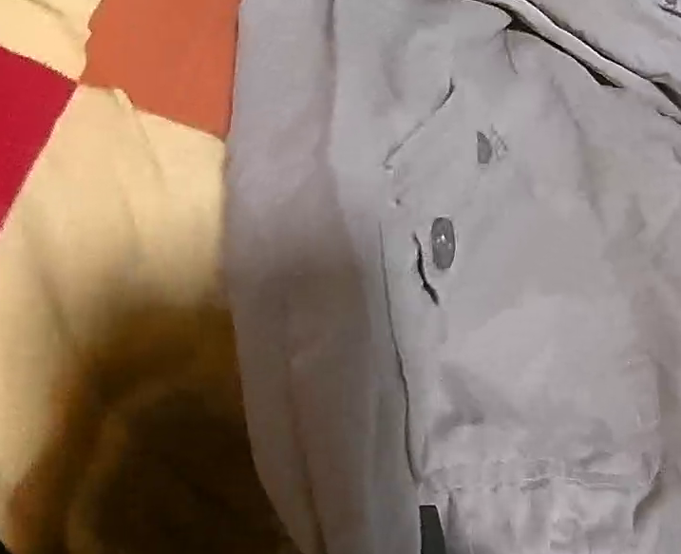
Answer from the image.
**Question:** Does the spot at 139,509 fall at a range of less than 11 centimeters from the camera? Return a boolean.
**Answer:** false

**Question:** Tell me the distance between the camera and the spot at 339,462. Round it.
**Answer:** 10 centimeters

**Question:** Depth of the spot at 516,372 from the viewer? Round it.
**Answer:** 18 centimeters

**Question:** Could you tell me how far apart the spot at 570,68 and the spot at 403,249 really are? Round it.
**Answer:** 20 centimeters

